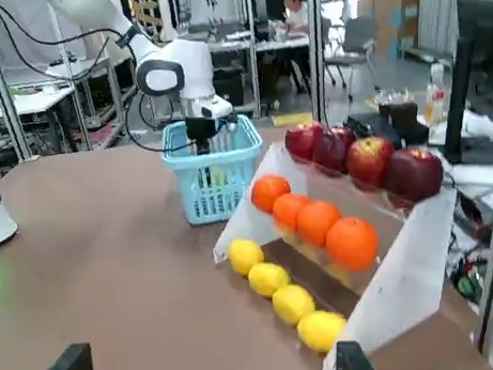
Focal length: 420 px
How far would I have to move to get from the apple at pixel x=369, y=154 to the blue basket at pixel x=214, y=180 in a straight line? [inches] Roughly 16.0 in.
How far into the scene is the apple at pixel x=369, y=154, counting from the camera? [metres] Roughly 0.610 m.
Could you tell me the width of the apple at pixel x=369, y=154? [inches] Roughly 2.5 in.
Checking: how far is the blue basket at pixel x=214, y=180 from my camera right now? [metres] Roughly 0.932 m.
